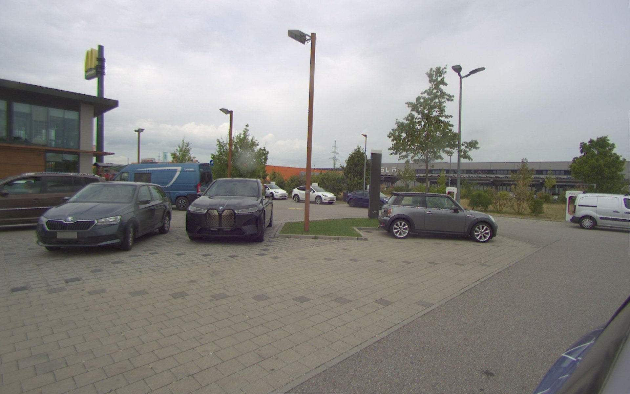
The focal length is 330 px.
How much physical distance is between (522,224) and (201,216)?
15.4m

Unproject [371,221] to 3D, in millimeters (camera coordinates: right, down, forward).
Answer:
(2505, 1118, 13476)

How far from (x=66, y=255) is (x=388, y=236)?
26.9 feet

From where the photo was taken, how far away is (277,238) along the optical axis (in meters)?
9.11

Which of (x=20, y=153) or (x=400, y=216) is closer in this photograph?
(x=400, y=216)

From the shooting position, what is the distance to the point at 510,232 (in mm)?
11874

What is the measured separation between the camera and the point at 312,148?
9.95m

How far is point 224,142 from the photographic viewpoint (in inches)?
921

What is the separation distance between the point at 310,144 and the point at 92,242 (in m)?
6.01

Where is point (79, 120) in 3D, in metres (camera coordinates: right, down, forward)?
(-23.37, -7.06, 32.97)

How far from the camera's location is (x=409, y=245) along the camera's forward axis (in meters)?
8.83

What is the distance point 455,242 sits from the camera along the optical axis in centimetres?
952

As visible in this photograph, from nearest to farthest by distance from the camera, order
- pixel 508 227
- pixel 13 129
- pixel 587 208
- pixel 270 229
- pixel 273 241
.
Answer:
pixel 273 241, pixel 270 229, pixel 508 227, pixel 587 208, pixel 13 129

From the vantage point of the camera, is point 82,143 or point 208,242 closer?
point 208,242

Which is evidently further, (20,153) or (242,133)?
(20,153)

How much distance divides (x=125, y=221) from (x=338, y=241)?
16.9ft

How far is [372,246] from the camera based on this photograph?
837cm

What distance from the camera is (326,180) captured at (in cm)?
3472

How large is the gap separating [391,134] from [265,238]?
7.49m

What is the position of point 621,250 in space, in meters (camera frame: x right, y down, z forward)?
(8.25, 1.46, 8.65)

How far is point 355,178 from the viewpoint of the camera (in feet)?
109

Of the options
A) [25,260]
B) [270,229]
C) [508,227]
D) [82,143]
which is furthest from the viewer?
[82,143]

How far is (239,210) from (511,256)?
662 cm
